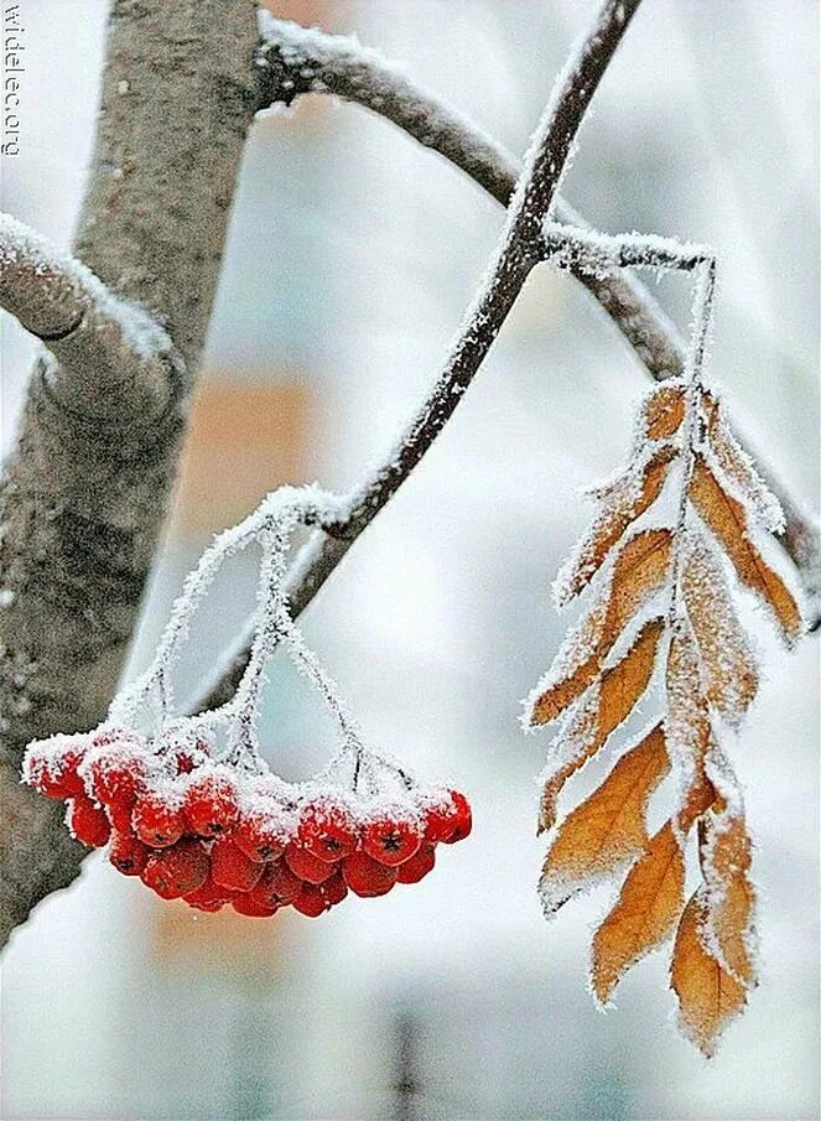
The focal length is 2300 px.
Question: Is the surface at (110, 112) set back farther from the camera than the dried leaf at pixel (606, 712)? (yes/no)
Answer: Yes

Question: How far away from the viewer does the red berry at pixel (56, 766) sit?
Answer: 412 millimeters

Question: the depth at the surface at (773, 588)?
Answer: 377 millimeters

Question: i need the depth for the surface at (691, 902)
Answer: 363 millimeters

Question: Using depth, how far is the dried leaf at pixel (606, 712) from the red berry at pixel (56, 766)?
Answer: 103 millimeters

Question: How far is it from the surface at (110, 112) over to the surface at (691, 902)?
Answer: 216 millimeters

